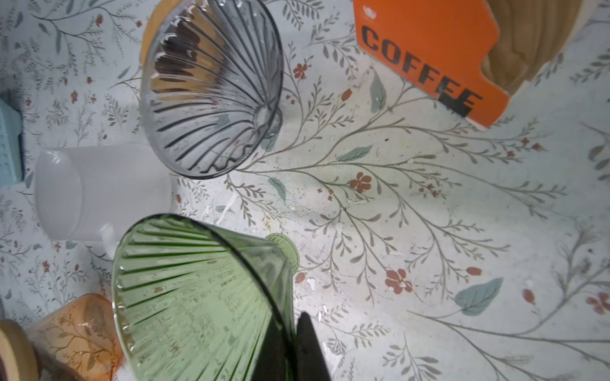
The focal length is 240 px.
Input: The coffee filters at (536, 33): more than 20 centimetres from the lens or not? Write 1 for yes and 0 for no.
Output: 0
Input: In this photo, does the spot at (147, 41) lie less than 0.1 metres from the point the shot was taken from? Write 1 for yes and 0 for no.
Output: 0
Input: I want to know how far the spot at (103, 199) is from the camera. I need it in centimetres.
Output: 19.9 centimetres
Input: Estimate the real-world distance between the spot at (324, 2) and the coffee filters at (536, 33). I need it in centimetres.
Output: 14.8 centimetres
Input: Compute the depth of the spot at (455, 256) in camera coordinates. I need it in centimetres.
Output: 17.3 centimetres
